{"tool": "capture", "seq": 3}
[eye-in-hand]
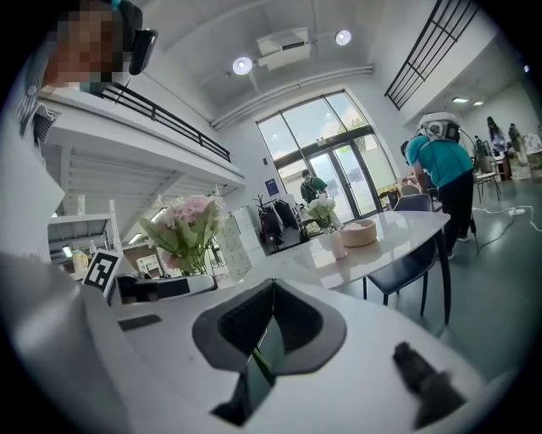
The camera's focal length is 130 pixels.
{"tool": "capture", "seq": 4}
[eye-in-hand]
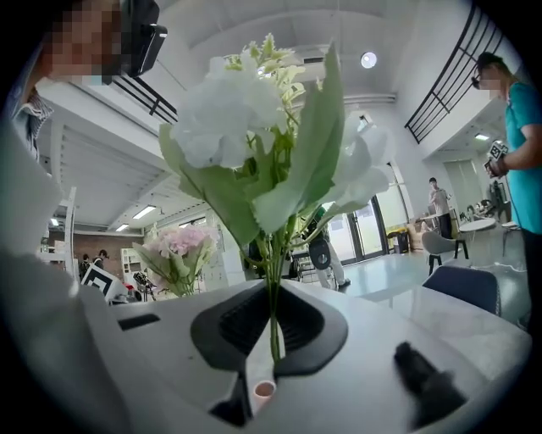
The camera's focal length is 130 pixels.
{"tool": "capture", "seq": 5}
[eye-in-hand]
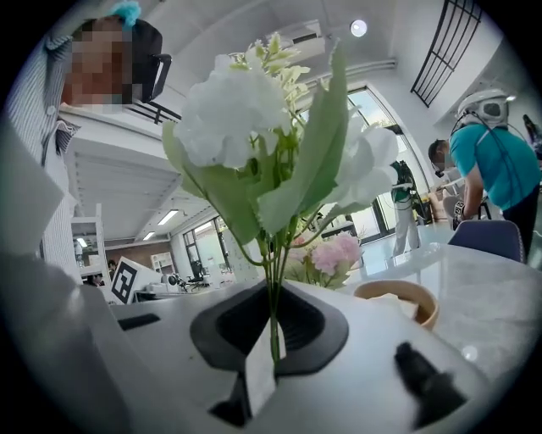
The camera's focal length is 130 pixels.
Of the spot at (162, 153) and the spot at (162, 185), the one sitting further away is the spot at (162, 185).
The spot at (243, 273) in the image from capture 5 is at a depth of 11.2 feet.
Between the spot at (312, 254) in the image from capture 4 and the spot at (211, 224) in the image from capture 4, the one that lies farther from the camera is the spot at (211, 224) in the image from capture 4.
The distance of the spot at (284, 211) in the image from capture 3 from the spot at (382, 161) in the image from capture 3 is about 12.3 feet.
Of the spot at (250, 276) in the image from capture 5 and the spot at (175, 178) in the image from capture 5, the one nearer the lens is the spot at (175, 178) in the image from capture 5.
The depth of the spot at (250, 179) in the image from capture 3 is 12.7 feet.
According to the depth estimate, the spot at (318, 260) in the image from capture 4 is 6.2 feet from the camera.
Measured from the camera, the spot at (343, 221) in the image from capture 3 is 12.0 feet away.
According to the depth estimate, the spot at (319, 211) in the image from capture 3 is 1.9 feet from the camera.
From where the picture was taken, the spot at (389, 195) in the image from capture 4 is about 10.0 feet away.
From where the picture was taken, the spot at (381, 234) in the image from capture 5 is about 8.9 feet away.
